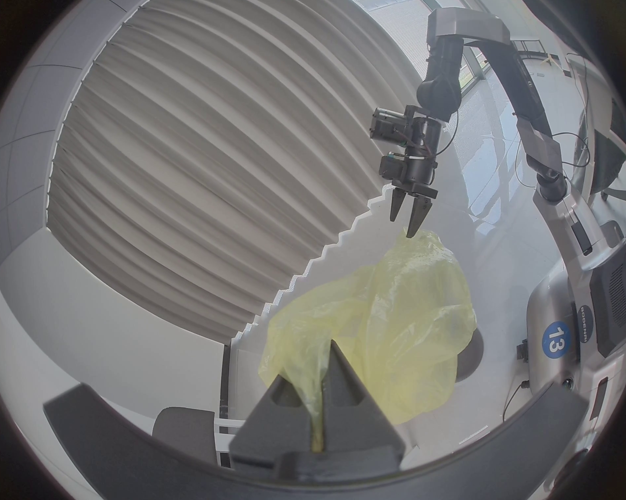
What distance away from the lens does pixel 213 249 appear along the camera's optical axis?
1.264 meters

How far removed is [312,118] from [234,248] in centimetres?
112.4

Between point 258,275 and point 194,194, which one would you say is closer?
point 194,194

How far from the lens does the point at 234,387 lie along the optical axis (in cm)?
139.8

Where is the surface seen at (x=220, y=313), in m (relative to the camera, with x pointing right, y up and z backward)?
(-0.990, -0.682, -1.629)

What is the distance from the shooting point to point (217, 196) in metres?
1.142

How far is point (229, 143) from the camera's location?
942 mm

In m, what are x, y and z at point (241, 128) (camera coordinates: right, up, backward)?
(-0.445, 0.760, -0.876)

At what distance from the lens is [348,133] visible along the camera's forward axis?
3.438ft

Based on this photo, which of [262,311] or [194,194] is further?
[262,311]

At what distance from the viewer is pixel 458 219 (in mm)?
783

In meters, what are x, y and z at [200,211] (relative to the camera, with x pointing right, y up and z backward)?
(-0.819, 0.281, -1.090)

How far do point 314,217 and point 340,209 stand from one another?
0.716 feet

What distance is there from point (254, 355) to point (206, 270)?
95.1cm

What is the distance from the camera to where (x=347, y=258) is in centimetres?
130.5

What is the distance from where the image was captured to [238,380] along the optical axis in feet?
4.685

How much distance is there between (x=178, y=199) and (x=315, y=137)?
1.082 metres

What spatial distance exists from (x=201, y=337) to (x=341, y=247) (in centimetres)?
196.4

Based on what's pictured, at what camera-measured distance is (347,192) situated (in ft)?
4.192

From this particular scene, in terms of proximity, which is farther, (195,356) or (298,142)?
(195,356)

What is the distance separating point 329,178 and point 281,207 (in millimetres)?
424
